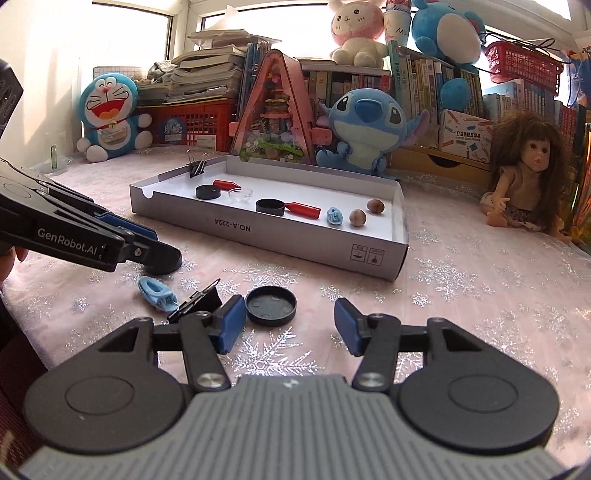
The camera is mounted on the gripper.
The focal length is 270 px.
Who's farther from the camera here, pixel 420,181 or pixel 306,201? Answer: pixel 420,181
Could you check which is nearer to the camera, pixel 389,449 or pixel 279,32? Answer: pixel 389,449
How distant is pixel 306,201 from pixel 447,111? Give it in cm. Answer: 39 centimeters
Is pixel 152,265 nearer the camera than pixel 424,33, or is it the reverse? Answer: pixel 152,265
